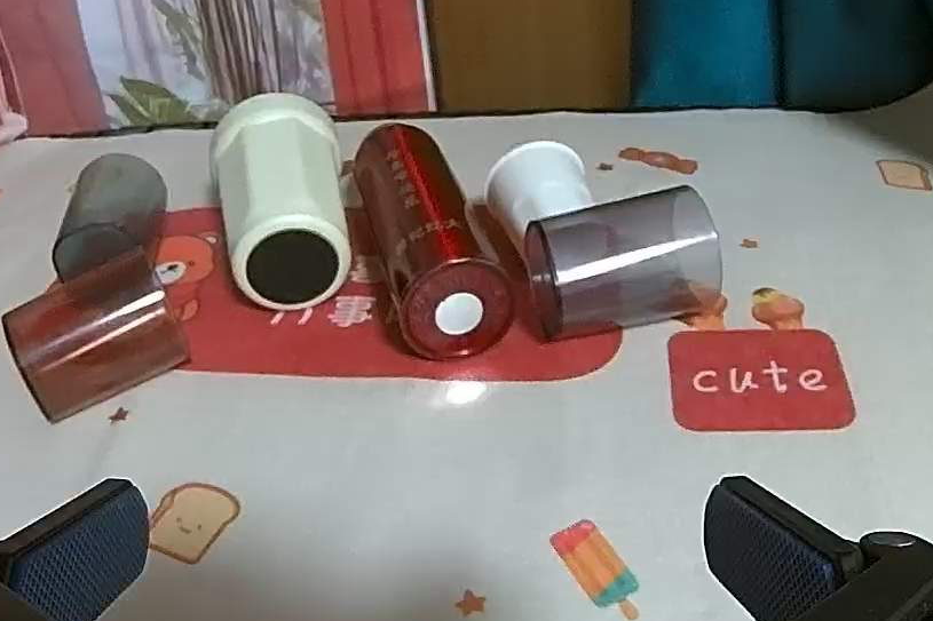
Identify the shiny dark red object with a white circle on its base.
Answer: It is a metallic red bottle, which looks like a thermos flask.
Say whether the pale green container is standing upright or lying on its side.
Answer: It is lying on its side.
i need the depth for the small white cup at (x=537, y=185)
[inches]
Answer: 18.3
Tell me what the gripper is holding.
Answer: Nothing; its jaws are empty.
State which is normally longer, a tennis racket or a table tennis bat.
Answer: A tennis racket is normally longer than a table tennis bat.
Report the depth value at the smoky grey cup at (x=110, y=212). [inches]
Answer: 19.7
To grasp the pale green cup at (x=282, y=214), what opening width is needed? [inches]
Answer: 2.7
